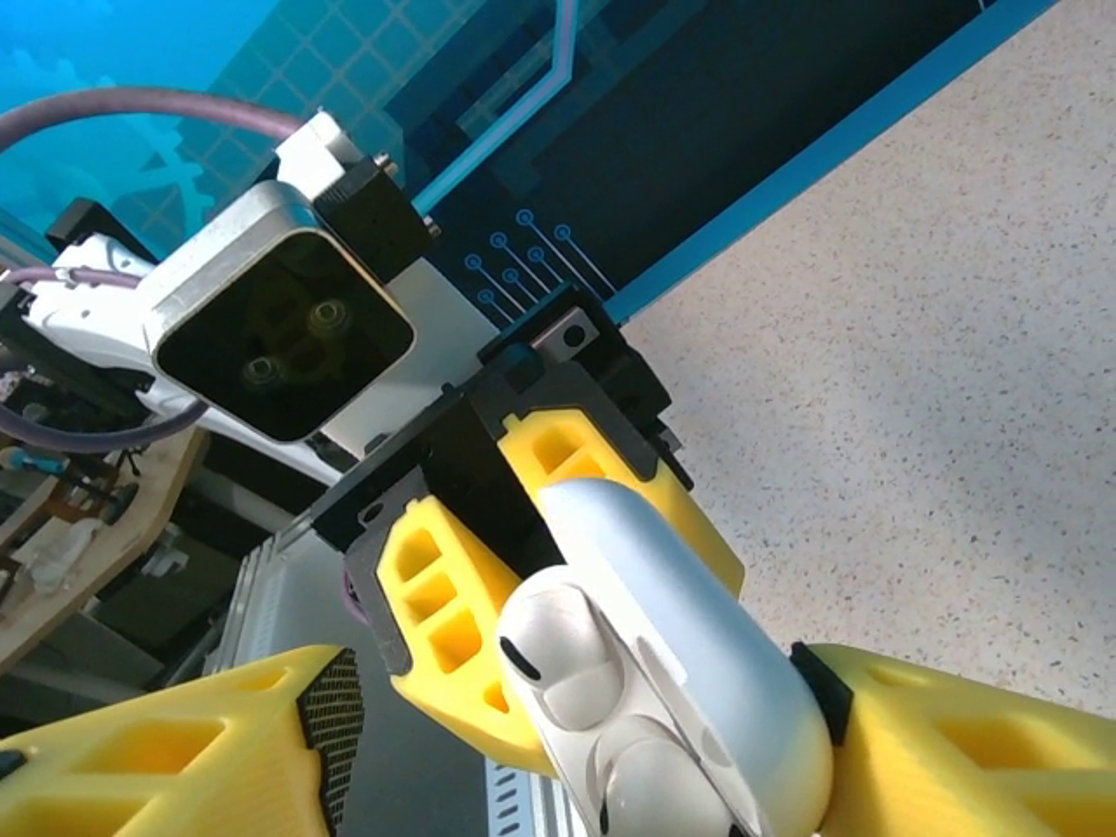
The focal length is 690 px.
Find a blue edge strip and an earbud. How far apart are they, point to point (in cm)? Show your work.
Blue edge strip: at (820, 161), depth ≈ 66.1 cm
Earbud: at (555, 649), depth ≈ 10.1 cm
Gap in the image plane ≈ 38.6 cm
Depth gap = 66.1 − 10.1 = 56.0 cm
Total distance = √(gap in the image plane² + depth gap²) = √(38.6² + 56.0²) = 68.0 cm
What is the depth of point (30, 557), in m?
1.778
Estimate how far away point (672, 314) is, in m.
0.665
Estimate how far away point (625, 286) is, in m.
0.773
